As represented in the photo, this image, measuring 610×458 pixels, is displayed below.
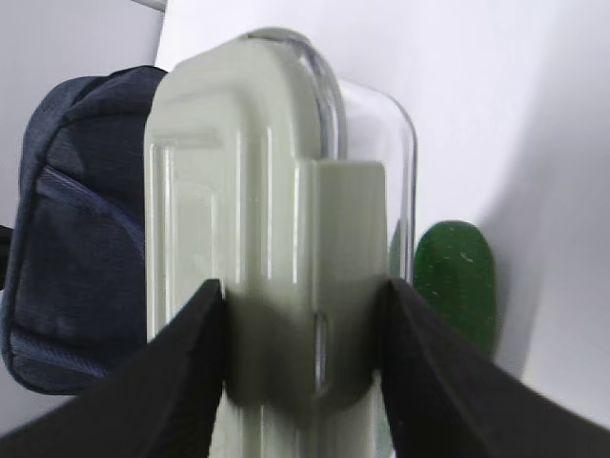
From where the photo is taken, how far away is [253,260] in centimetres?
9.9

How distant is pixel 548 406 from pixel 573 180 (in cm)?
18.2

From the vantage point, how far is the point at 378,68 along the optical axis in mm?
347

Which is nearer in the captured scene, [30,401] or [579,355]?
[579,355]

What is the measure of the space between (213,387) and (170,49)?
2.533 ft

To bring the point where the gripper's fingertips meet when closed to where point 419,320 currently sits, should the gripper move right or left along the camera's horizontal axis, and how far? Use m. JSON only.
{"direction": "right", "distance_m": 0.024}

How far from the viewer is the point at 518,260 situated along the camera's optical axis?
0.777ft

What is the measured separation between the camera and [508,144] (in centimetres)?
25.0

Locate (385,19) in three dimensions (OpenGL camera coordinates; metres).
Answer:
(0.058, 0.141, -0.346)

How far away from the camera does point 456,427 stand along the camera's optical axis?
0.209 feet

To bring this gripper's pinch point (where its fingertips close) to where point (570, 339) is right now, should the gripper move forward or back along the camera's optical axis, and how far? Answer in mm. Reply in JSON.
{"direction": "forward", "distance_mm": 91}

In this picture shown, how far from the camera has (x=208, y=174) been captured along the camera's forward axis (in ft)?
0.40

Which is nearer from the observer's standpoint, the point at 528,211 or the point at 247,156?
the point at 247,156

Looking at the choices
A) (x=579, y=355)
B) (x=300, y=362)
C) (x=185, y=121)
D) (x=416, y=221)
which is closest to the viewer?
(x=300, y=362)

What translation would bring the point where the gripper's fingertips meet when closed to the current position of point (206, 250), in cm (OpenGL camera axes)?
(-2.5, 1.5, -0.2)

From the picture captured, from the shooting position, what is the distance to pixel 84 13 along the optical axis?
2.415ft

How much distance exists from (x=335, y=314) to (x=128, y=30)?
2.645 feet

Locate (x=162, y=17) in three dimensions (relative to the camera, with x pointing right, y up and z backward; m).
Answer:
(-0.247, 0.331, -0.804)

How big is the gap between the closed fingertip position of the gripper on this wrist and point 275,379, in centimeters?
2.7

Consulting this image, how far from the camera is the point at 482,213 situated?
25.8 cm

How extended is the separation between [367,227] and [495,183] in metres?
0.18

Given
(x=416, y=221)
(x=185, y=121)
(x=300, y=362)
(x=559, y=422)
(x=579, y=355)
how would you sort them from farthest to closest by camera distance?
1. (x=416, y=221)
2. (x=579, y=355)
3. (x=185, y=121)
4. (x=300, y=362)
5. (x=559, y=422)

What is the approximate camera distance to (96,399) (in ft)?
0.23

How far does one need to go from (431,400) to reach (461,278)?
161mm

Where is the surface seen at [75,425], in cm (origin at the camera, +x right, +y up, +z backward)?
(-3.1, -2.8, -6.2)

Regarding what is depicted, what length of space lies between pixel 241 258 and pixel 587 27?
0.706 feet

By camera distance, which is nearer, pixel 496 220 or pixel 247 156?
pixel 247 156
